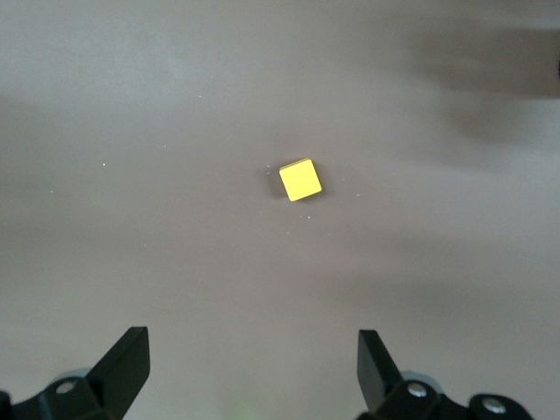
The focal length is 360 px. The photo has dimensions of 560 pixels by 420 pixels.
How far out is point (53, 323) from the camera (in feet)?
2.08

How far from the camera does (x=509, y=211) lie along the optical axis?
1.868 feet

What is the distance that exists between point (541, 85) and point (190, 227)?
1.920 feet

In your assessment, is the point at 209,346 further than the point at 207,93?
Yes

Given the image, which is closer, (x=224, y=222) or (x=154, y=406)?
(x=224, y=222)

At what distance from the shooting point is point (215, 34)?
20.77 inches

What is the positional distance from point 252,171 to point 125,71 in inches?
9.73

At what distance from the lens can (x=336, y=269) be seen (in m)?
0.60

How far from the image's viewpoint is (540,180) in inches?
21.95

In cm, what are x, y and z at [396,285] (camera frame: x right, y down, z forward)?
(19.7, 12.7, 60.1)

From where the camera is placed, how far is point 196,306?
0.62 m

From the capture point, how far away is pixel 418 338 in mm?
620

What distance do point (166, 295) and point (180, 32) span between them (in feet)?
1.40

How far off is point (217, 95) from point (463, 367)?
0.63 m

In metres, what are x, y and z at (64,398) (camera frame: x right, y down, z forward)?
(-0.062, 0.054, 0.101)

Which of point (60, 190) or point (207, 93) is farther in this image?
point (60, 190)

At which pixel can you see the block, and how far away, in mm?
(299, 180), 527 mm

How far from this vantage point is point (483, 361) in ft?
2.05
